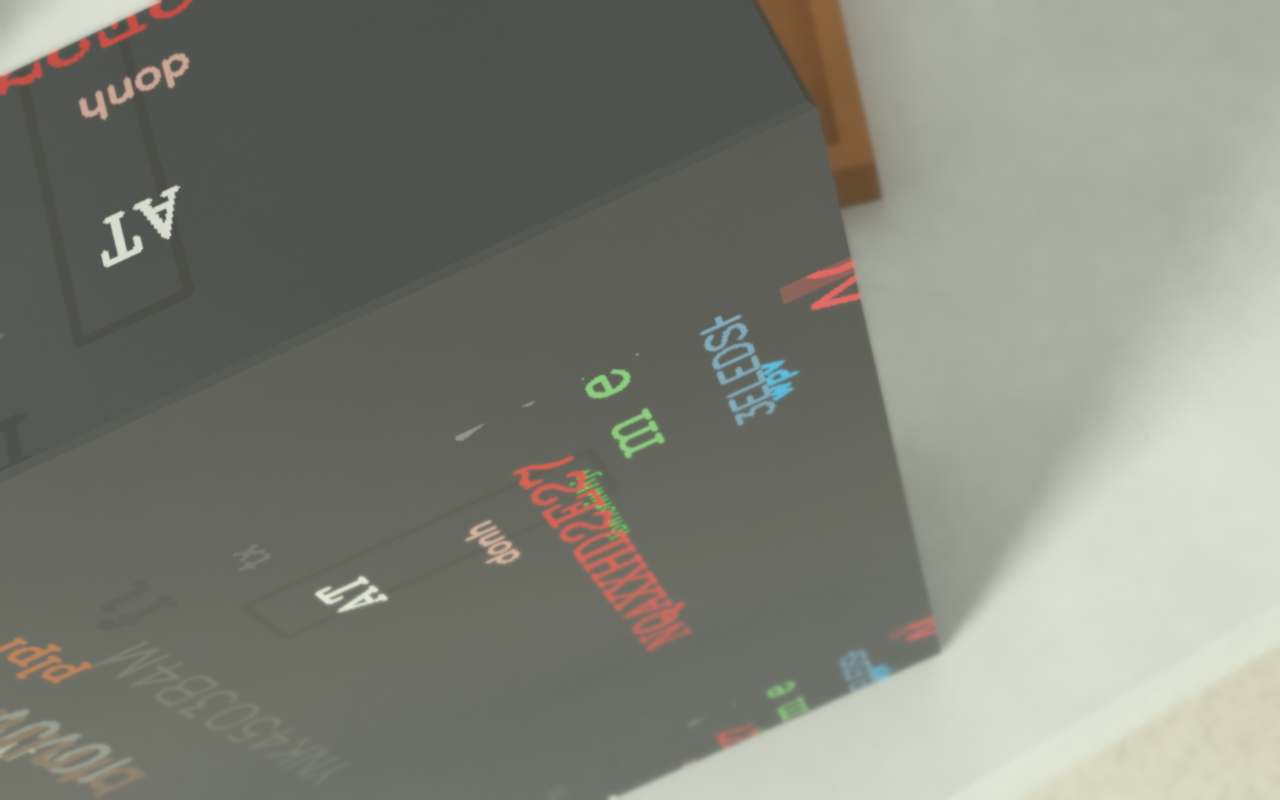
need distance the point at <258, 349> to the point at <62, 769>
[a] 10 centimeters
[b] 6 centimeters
a
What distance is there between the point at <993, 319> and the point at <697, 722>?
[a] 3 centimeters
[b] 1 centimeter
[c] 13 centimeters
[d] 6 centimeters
c
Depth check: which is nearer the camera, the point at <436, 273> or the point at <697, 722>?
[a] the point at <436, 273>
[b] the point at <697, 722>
a
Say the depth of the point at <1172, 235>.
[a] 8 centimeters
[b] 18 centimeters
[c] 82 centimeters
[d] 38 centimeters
d
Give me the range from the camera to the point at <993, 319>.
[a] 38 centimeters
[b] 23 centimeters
a
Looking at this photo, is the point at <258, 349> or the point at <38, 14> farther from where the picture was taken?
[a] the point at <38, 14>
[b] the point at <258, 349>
a
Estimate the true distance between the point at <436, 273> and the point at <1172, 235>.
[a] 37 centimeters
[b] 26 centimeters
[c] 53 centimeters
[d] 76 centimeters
b
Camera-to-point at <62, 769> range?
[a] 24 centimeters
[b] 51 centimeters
a
